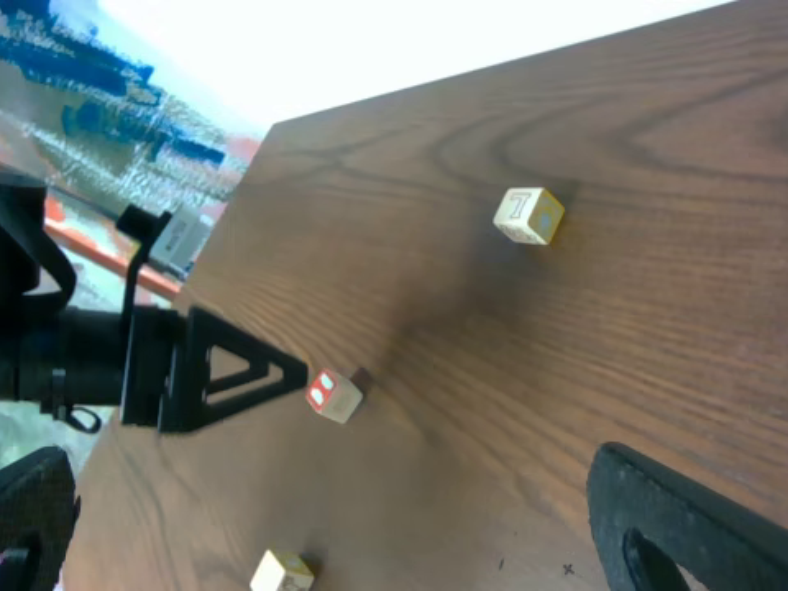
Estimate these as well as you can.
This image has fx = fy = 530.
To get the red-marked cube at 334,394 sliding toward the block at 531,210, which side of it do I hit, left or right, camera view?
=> left
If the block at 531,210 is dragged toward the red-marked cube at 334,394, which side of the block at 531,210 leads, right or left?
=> left
